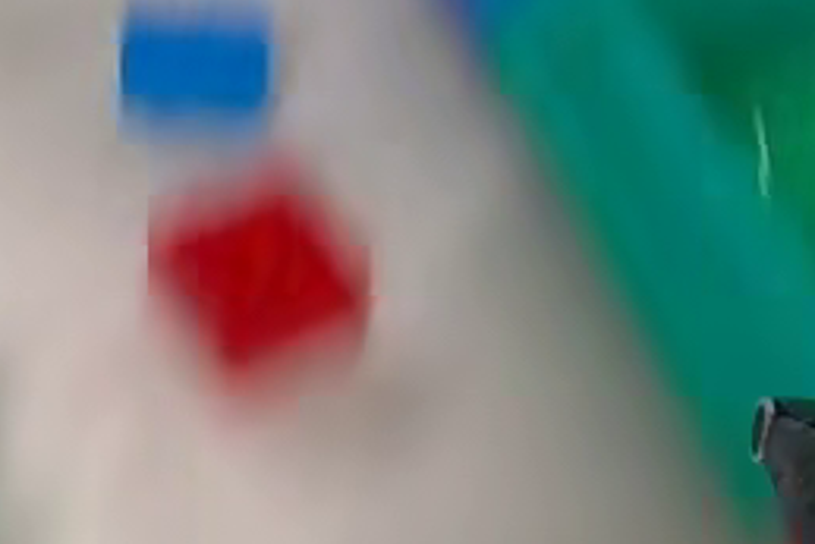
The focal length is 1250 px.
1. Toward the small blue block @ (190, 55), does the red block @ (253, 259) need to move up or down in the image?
up
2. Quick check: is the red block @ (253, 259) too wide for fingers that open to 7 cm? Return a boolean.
false
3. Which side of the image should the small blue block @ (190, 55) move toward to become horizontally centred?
right
